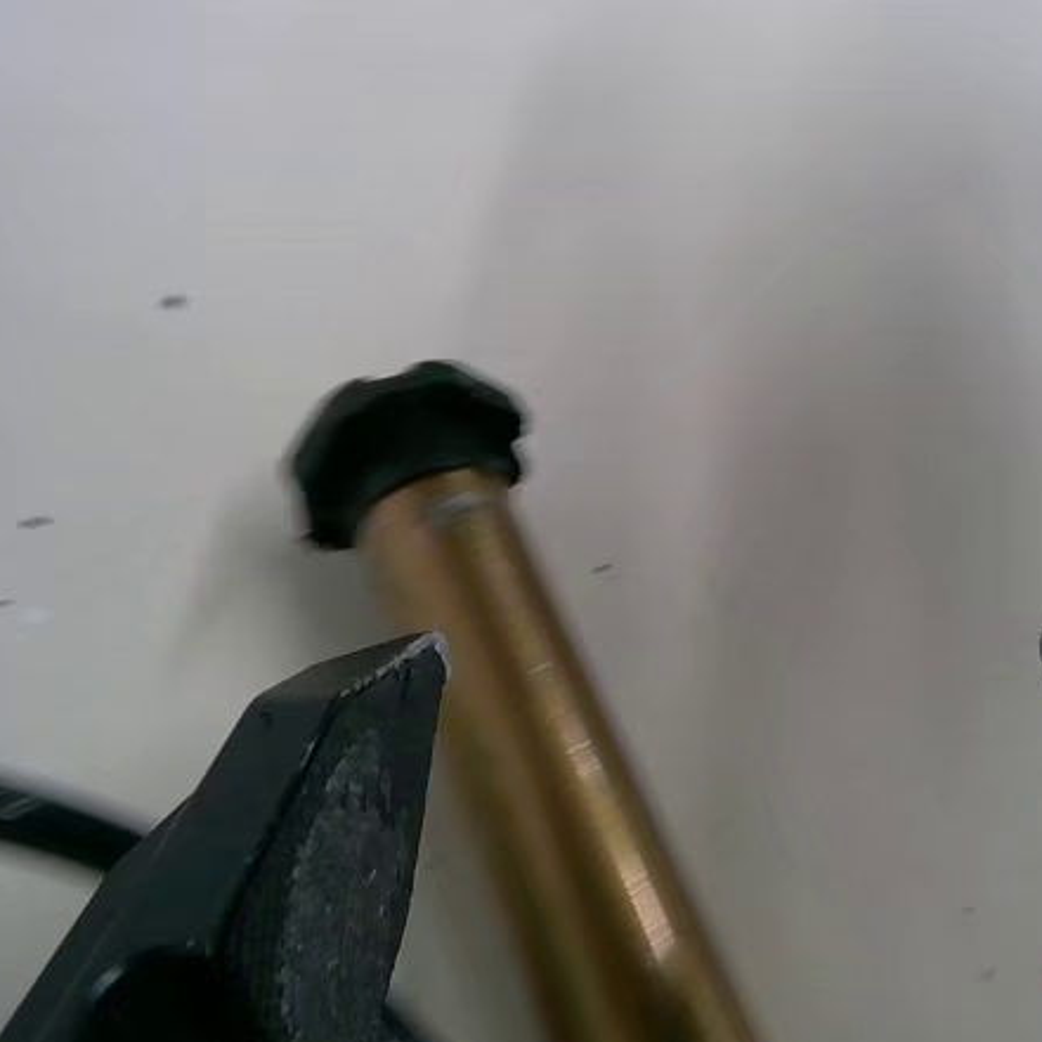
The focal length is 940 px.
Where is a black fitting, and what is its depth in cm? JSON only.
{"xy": [383, 435], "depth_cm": 16.2}
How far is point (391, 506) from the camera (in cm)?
16.0
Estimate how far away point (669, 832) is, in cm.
16.7
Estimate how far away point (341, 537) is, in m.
0.168
